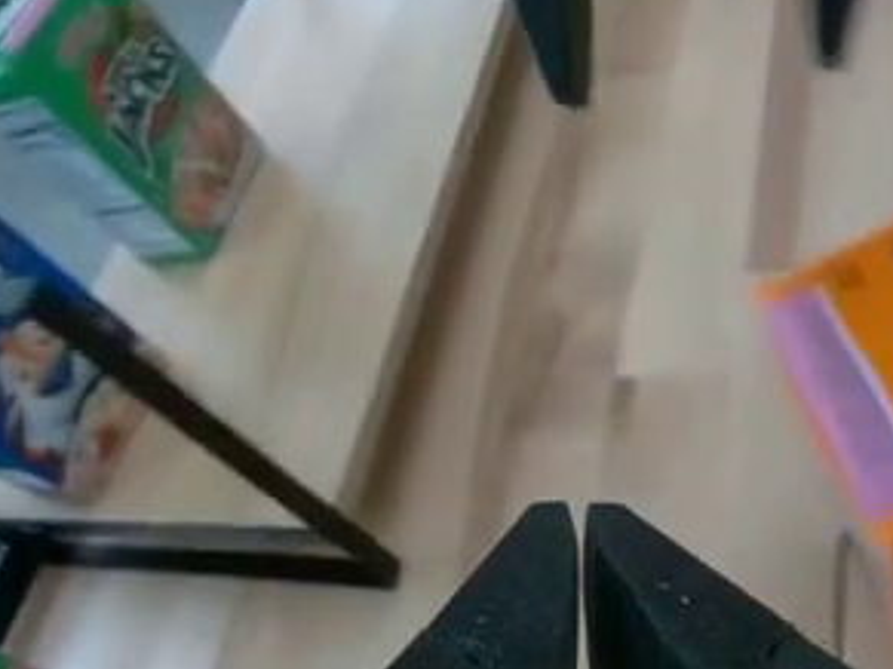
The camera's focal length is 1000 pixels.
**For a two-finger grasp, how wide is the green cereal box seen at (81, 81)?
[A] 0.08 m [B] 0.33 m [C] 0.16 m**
[A]

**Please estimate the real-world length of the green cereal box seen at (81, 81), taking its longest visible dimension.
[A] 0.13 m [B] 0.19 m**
[A]

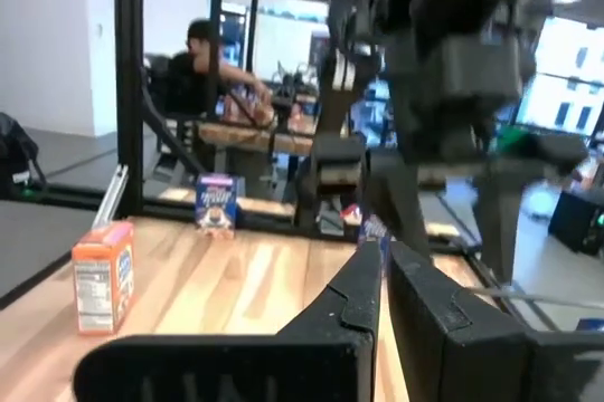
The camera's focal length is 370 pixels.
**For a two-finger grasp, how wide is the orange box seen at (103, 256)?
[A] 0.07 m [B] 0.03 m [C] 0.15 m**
[A]

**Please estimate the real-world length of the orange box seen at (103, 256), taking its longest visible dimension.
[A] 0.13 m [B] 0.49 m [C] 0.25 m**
[A]

